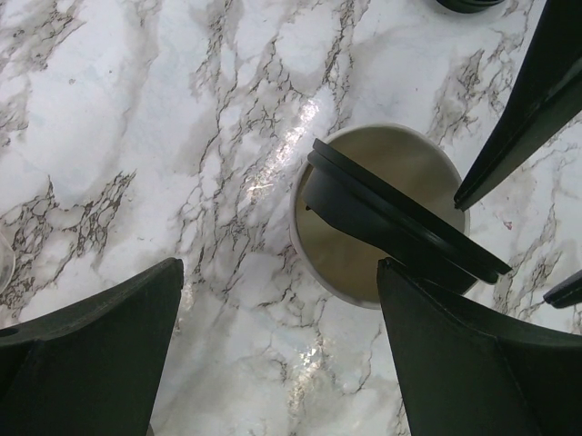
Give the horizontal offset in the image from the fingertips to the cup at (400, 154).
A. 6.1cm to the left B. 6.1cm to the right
B
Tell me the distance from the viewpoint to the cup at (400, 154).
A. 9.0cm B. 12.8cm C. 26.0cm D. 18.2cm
D
